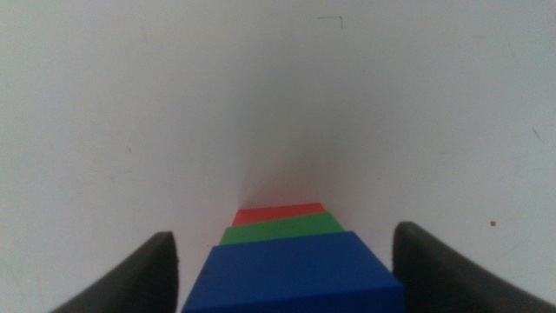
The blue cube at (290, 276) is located 0.006 metres from the end effector's fingertips.
